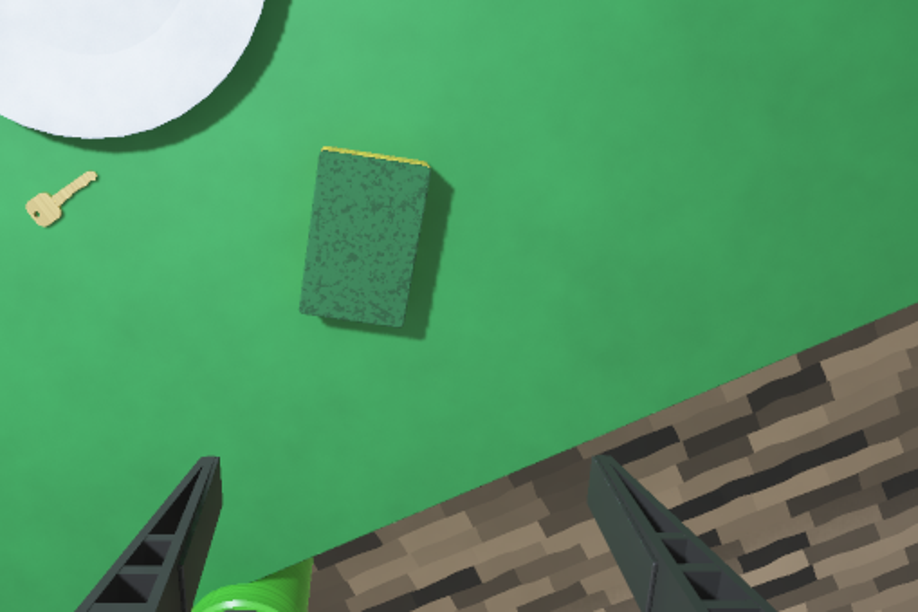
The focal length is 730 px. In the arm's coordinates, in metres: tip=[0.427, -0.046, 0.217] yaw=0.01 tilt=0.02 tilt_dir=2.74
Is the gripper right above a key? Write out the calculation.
Key: pixel (55, 203)
Going straight down, the gripper lands at: (382, 201)
Error right in the picture: about -0.205 m
Error up in the picture: about -0.006 m
Picture right, in the arm's axes = (cos(yaw), sin(yaw)) = (cos(0.01), sin(0.01)) = (1.000, 0.010)
Picture up, in the arm's axes = (-sin(yaw), cos(yaw)) = (-0.010, 1.000)
Move = error right * picture right + error up * picture up = -0.205 * (1.000, 0.010) + (-0.006) * (-0.010, 1.000) = (-0.205, -0.008) m
Goal = tip + move = (0.427, -0.046) + (-0.205, -0.008) = (0.222, -0.054) m
Distance to move = sqrt((-0.205)^2 + (-0.008)^2) = 0.205 m
Lined up (within 0.02 m)? 0.205 >= 0.02, so no
